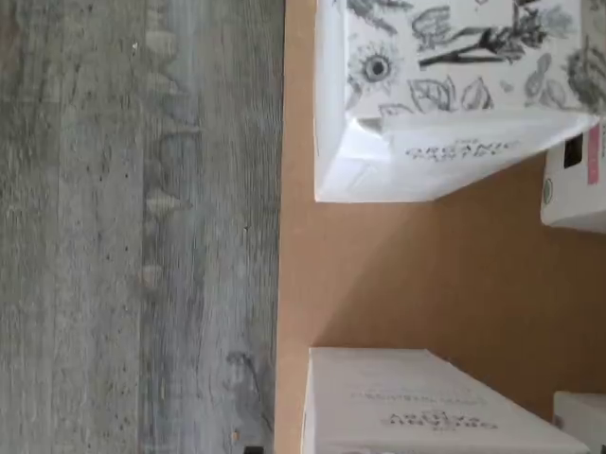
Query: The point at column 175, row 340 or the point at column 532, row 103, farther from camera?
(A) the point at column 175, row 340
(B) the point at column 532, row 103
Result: A
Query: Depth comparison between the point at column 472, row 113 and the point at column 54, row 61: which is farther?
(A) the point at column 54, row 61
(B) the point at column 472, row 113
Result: A
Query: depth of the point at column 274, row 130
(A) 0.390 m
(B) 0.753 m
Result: A
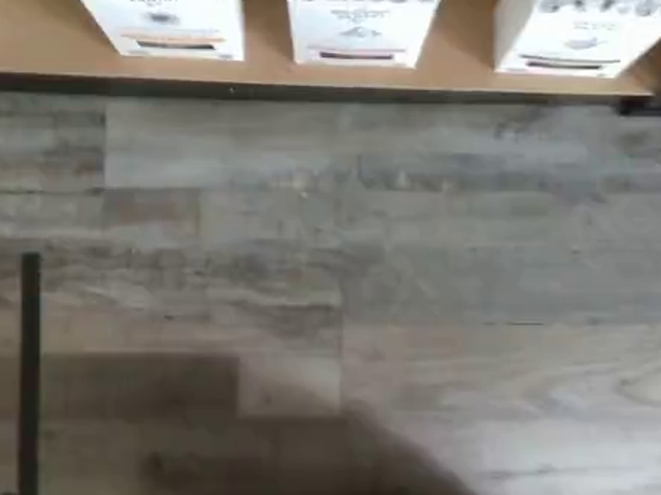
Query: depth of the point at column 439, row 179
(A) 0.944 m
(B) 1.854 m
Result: A
